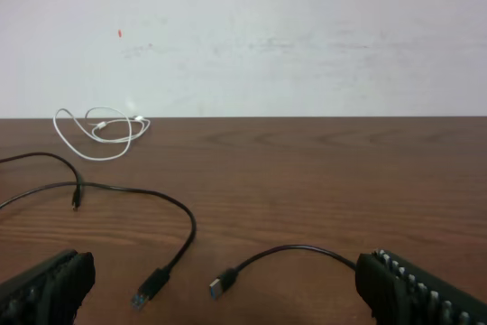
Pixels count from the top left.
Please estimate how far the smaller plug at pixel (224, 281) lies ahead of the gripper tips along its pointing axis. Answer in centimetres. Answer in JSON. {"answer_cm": 12.4}
